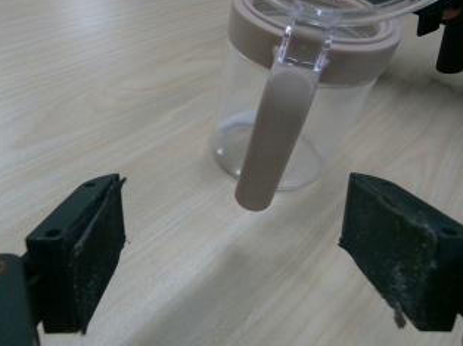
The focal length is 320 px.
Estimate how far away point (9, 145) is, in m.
0.194
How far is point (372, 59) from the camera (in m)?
0.131
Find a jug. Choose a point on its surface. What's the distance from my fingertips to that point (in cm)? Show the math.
Where the fingertips would meet: pixel (236, 190), depth ≈ 11.4 cm
Jug: pixel (300, 56), depth ≈ 11.7 cm
Ahead = object depth − fingertip depth = 11.7 − 11.4 = 0.3 cm
Right of the fingertips ≈ 2.4 cm
Down from the fingertips ≈ -4.9 cm
Straight-line distance = √(ahead² + right² + down²) = √(0.3² + 2.4² + (-4.9)²) = 5.5 cm
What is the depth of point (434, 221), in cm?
6.9
